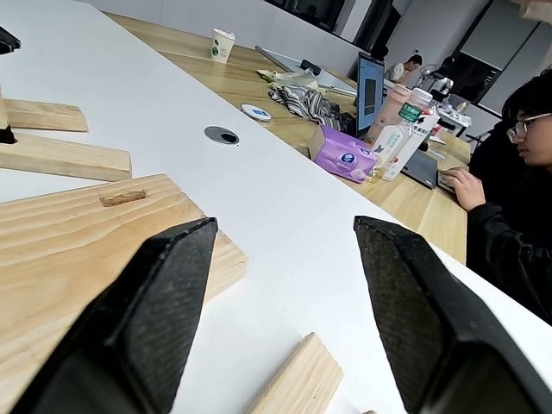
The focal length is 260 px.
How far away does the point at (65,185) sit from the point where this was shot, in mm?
242 mm from the camera.
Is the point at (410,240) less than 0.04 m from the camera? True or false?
False.
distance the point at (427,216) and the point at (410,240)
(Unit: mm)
Roughly 556 mm in a straight line.
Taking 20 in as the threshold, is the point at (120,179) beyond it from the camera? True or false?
False.
